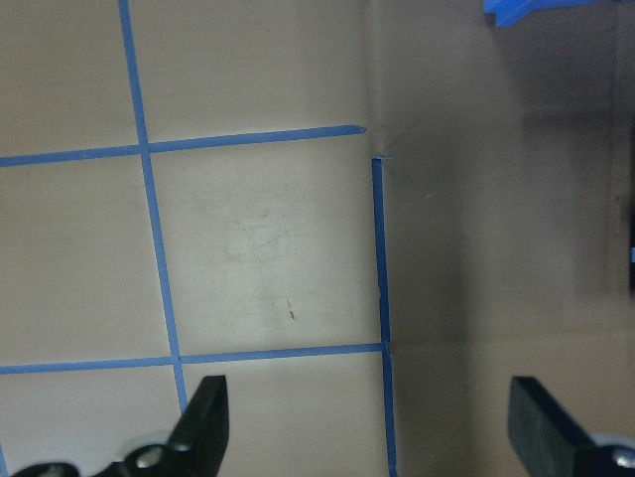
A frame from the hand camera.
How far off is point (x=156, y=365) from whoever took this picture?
0.534 meters
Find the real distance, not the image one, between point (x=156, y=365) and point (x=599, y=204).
0.517 meters
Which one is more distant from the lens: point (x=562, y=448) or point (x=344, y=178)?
point (x=344, y=178)
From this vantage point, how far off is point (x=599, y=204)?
0.475 meters
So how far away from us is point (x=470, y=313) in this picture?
0.505 meters
